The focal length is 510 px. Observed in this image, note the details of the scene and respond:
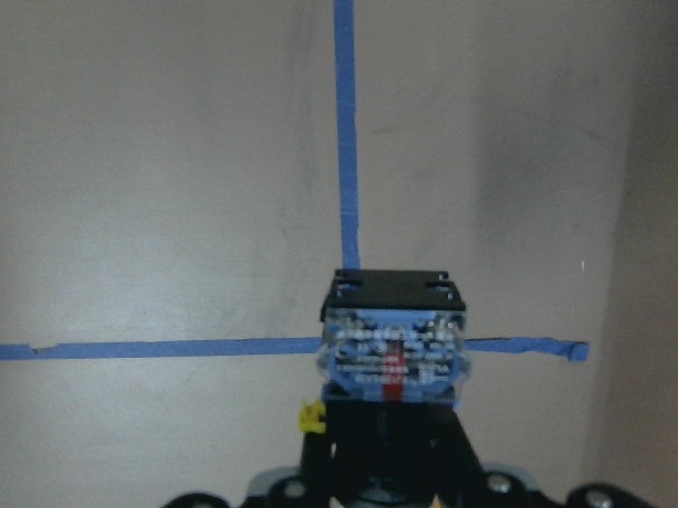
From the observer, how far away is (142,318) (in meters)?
0.295

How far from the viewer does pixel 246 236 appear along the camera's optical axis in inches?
11.16

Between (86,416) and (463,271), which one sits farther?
(86,416)

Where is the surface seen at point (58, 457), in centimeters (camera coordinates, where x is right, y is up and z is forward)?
(-17.3, -12.6, 31.5)

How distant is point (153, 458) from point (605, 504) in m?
0.281

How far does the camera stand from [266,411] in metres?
0.305

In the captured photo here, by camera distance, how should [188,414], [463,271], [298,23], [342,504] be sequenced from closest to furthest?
[342,504] < [298,23] < [463,271] < [188,414]

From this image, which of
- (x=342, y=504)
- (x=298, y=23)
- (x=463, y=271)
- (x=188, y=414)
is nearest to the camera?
(x=342, y=504)

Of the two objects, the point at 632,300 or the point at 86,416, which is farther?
the point at 86,416

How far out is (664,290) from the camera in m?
0.285

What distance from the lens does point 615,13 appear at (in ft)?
0.840

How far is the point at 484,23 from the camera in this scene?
0.847 ft

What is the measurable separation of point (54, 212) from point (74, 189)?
18 millimetres

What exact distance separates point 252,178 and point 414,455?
0.187 m

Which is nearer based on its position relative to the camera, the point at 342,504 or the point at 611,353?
the point at 342,504

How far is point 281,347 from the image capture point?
0.974 feet

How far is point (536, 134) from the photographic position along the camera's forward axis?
26.9 cm

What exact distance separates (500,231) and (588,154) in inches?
2.38

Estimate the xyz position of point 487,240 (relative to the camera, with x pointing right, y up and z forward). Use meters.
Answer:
(0.081, 0.008, 0.281)

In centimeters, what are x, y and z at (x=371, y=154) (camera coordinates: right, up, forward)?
(1.7, 5.3, 27.3)

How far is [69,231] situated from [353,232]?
0.157 m

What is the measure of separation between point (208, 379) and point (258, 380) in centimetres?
2.9

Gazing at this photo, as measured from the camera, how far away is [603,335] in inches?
11.47
